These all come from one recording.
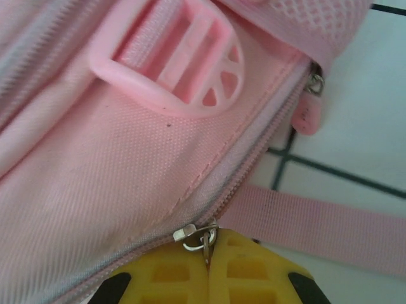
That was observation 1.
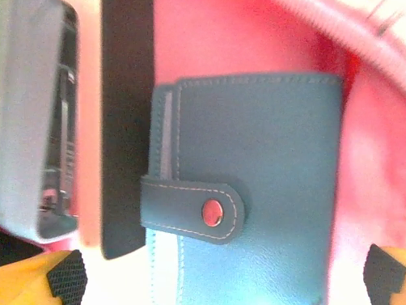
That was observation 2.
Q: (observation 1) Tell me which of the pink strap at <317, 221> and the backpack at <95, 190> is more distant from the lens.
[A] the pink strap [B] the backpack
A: A
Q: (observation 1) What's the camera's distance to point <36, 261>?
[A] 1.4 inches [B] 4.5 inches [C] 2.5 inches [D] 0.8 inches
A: C
